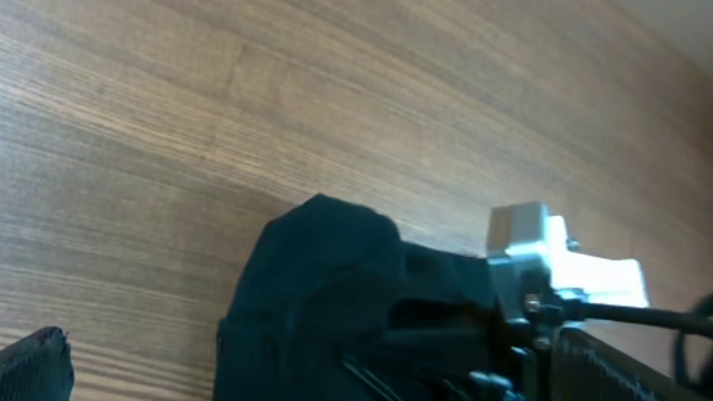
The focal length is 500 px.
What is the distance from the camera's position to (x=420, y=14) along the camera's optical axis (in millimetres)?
455

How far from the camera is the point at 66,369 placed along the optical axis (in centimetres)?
9.2

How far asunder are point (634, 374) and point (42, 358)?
9.5cm

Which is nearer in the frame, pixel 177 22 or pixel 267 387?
pixel 267 387

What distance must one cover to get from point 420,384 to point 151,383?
0.15 meters

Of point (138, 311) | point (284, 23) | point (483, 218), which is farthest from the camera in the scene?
point (483, 218)

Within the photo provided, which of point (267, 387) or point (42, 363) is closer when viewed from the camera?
point (42, 363)

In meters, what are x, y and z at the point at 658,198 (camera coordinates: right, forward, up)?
(0.363, 0.629, 0.004)

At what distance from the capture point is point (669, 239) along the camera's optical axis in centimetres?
62.6

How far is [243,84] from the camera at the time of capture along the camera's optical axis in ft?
1.14

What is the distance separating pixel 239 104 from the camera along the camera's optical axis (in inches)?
13.50

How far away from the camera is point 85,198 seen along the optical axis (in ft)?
0.92

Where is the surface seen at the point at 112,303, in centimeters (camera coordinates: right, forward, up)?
(-14.2, 28.1, -6.0)

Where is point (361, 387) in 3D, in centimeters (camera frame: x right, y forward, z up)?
(0.2, 29.5, -10.9)

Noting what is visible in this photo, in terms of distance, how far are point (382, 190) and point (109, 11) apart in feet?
0.77

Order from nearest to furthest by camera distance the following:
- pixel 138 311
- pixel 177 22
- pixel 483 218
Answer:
pixel 138 311 < pixel 177 22 < pixel 483 218

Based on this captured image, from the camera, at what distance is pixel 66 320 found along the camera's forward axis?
0.874 feet

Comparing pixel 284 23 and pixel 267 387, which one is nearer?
pixel 267 387

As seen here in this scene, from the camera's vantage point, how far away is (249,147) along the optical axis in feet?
1.12

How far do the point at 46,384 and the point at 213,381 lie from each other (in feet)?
0.78

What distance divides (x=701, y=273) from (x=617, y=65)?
279 millimetres

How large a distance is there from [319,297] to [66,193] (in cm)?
16.3

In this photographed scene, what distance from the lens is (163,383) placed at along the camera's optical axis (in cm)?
29.0
